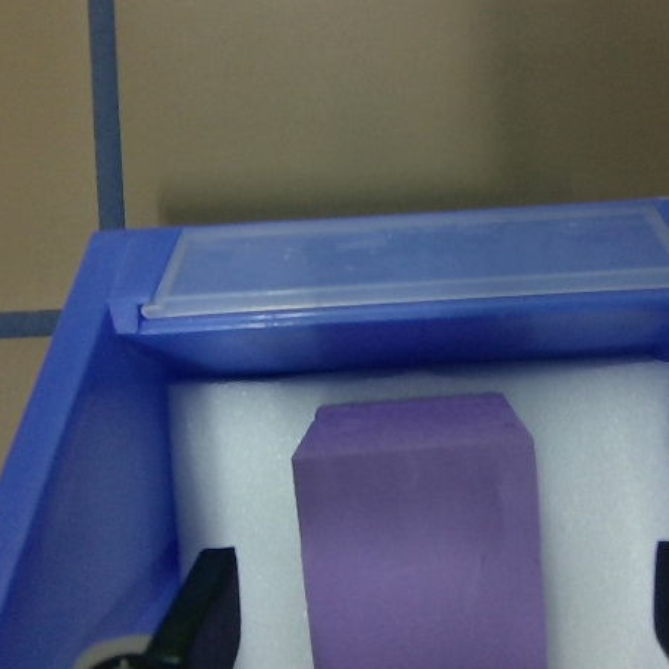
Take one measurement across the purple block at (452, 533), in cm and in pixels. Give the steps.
Real size ≈ 6.0 cm
Edges: (301, 542), (539, 529)
Size in the image = √((539 − 301)² + (542 − 529)²) = 238 px
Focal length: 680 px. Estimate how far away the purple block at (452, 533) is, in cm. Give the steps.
Distance = focal length × real size ÷ size in the image = 680 × 6.0 ÷ 238 = 17.1 cm
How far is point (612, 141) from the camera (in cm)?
25.4
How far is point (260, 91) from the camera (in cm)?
25.5
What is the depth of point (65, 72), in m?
0.256
